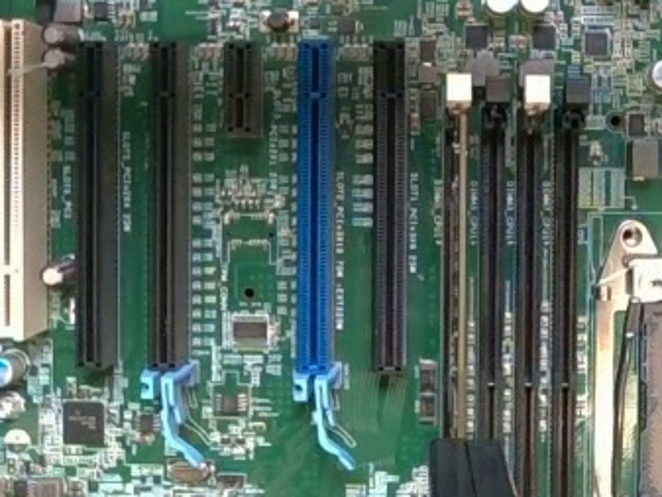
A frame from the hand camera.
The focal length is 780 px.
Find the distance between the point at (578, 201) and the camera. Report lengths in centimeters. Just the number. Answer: 21.2
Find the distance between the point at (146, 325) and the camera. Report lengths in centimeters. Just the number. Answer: 22.7
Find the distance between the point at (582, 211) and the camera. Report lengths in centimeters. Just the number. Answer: 21.3
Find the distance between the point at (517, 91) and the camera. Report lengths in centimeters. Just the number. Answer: 21.1
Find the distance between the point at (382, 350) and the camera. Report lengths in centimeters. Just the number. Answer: 21.7
